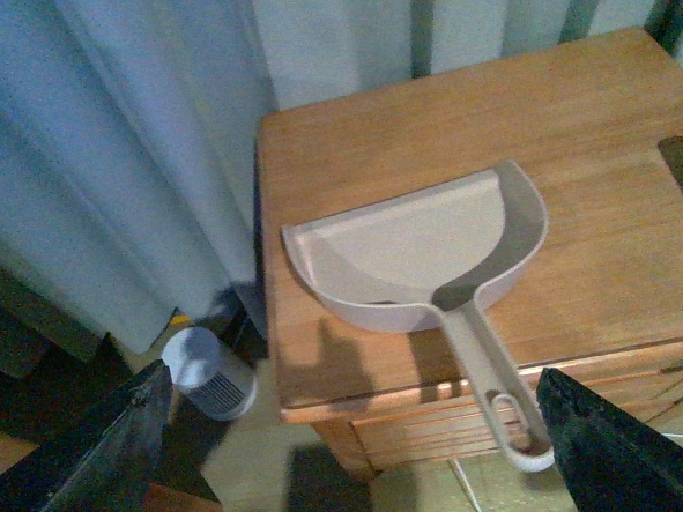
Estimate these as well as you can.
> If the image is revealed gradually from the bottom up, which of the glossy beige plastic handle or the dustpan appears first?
The glossy beige plastic handle.
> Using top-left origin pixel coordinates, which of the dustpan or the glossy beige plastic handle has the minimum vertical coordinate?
The dustpan.
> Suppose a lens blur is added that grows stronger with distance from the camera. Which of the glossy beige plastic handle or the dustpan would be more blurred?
The dustpan.
